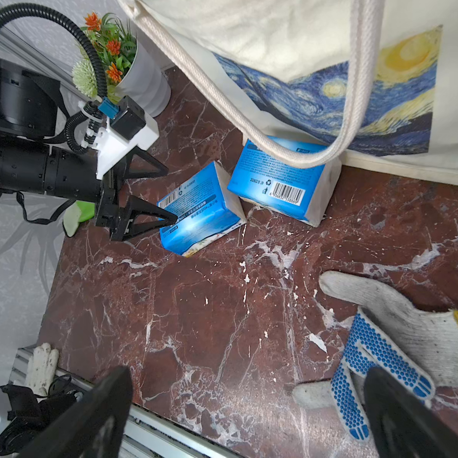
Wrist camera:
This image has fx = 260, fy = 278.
Question: Which side of the jaws is the barcoded tissue pack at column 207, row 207 on in the picture, left or right? Return JSON.
Answer: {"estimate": "left"}

Question: If the robot picked up the barcoded tissue pack, which way would it have to carry it in the image to reach the canvas bag at column 431, row 110, down or up? Return JSON.
Answer: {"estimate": "up"}

Question: To put the barcoded tissue pack where the canvas bag at column 431, row 110 is, should it go right or left in the photo? Return JSON.
Answer: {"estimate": "right"}

